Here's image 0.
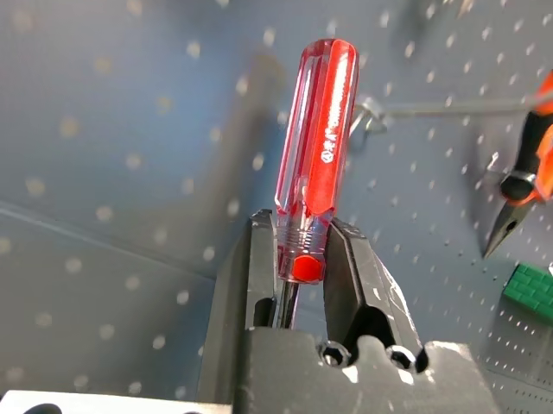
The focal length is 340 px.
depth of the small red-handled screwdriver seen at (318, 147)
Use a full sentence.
By my estimate, the small red-handled screwdriver seen at (318, 147) is 168 mm from the camera.

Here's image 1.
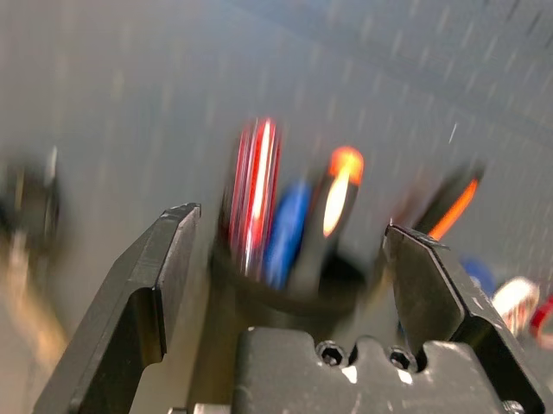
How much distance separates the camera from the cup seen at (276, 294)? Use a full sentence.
The camera is separated from the cup seen at (276, 294) by 186 mm.

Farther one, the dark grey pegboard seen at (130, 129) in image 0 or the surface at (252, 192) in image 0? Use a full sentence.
As for the dark grey pegboard seen at (130, 129) in image 0 and the surface at (252, 192) in image 0, the farther away is the surface at (252, 192) in image 0.

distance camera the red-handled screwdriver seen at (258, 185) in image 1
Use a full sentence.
The camera's distance to the red-handled screwdriver seen at (258, 185) in image 1 comes out to 201 mm.

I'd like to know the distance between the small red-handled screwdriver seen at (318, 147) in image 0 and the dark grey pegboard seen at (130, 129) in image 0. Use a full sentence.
Measured point to point, the small red-handled screwdriver seen at (318, 147) in image 0 and the dark grey pegboard seen at (130, 129) in image 0 are 86 mm apart.

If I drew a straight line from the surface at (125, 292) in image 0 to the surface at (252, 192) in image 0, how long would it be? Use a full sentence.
The Euclidean distance from the surface at (125, 292) in image 0 to the surface at (252, 192) in image 0 measures 76 mm.

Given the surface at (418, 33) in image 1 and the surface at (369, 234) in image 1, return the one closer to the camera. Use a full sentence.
Checking the surface at (418, 33) in image 1 against the surface at (369, 234) in image 1, the one with less depth is the surface at (418, 33) in image 1.

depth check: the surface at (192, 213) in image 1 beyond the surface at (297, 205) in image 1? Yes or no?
no

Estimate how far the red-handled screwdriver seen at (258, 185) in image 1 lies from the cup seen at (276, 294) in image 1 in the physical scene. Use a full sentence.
The Euclidean distance from the cup seen at (276, 294) in image 1 to the red-handled screwdriver seen at (258, 185) in image 1 measures 64 mm.

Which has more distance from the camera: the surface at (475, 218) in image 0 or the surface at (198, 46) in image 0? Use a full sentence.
Of the surface at (198, 46) in image 0 and the surface at (475, 218) in image 0, the one with the larger depth is the surface at (475, 218) in image 0.

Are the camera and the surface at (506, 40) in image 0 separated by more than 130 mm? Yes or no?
yes

